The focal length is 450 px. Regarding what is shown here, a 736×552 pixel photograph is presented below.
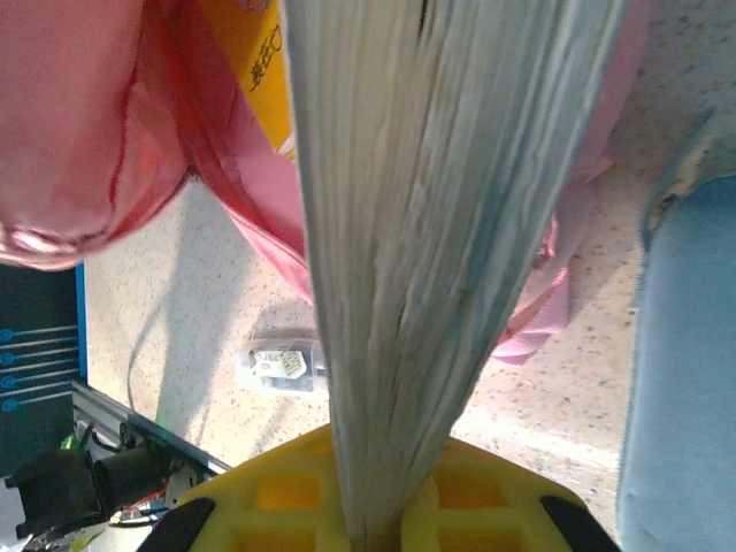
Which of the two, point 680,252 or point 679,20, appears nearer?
point 680,252

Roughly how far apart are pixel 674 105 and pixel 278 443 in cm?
37.0

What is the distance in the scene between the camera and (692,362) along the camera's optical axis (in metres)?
0.17

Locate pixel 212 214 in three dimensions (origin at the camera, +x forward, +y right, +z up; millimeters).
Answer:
(451, -158, 66)

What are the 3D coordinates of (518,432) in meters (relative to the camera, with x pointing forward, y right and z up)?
(0.257, 0.085, -0.087)

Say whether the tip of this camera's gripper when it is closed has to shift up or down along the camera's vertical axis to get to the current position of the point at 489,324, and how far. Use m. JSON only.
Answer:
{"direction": "up", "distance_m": 0.029}

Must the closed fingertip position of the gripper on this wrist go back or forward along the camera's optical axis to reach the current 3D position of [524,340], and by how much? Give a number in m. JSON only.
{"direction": "forward", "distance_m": 0.145}

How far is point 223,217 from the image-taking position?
437 mm

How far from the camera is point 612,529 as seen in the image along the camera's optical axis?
0.742 ft

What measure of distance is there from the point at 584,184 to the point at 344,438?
0.678 ft

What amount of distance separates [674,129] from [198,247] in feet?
1.37

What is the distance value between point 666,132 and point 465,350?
0.20 m

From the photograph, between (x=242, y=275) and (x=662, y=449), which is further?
(x=242, y=275)

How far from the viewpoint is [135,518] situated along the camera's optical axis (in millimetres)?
570

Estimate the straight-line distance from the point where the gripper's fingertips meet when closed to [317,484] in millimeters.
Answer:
25

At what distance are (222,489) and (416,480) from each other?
2.9cm

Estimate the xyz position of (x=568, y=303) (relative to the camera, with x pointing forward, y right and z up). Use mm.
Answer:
(234, 104, -12)

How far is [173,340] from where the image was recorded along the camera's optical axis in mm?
518

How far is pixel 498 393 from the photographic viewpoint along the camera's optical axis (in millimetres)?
264

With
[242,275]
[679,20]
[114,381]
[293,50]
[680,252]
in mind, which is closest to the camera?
[293,50]

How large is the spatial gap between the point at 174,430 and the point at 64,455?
108 mm

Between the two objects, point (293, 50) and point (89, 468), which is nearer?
point (293, 50)

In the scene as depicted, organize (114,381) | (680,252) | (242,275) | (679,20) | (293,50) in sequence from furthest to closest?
(114,381) → (242,275) → (679,20) → (680,252) → (293,50)

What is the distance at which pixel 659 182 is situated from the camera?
0.21 meters

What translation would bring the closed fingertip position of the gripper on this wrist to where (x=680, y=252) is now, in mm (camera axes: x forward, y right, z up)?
(81, 120, 46)

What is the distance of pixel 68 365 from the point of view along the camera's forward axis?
74.9 cm

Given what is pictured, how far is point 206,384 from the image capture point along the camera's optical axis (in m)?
0.47
